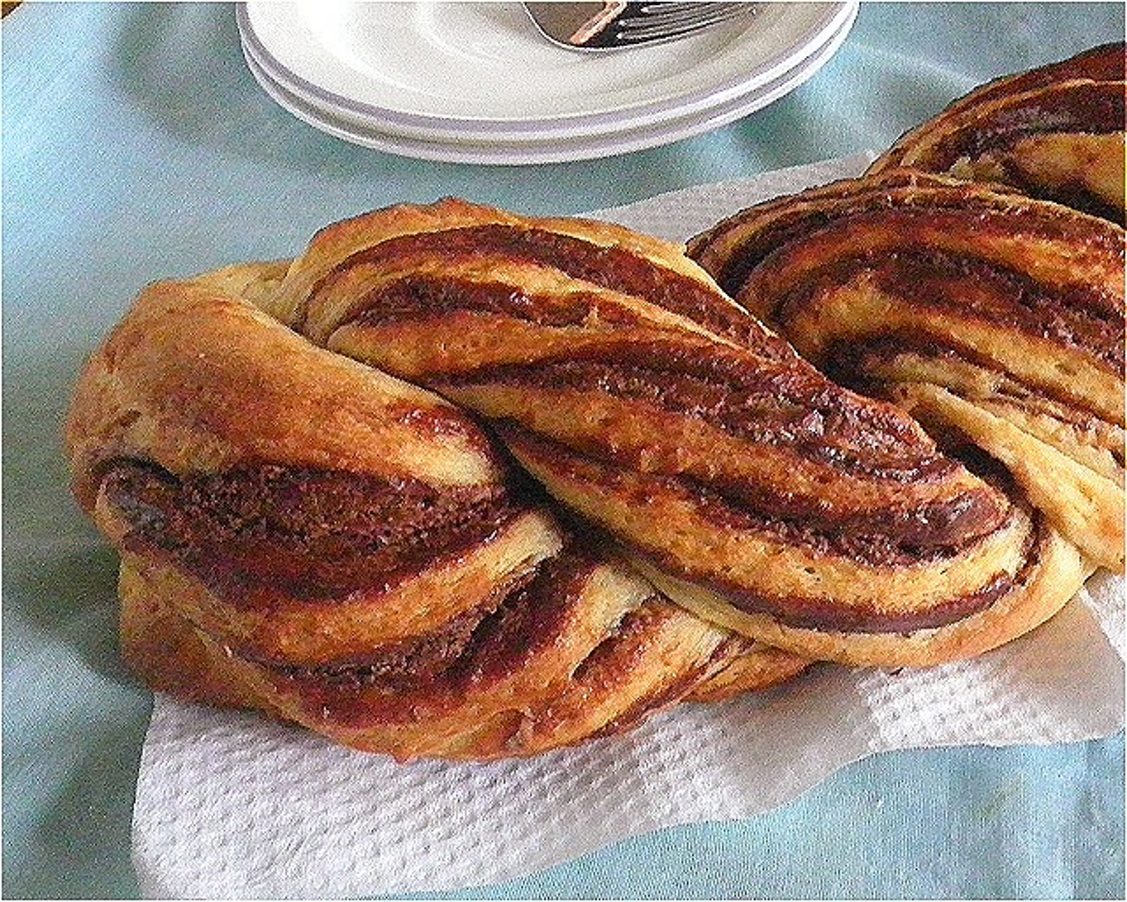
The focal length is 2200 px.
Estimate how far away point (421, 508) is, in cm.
49.8
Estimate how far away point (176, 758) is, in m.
0.528
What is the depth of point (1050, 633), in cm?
53.4
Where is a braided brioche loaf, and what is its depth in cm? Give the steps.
Location: (631, 446)
Endpoints: (103, 525), (1115, 367)
Span in pixels = sqrt((1115 - 103)^2 + (525 - 367)^2) = 1024 px
Physical span ≈ 23.5 cm
Distance = focal length * physical span / span in pixels = 2200 * 23.5 / 1024 = 50.5 cm
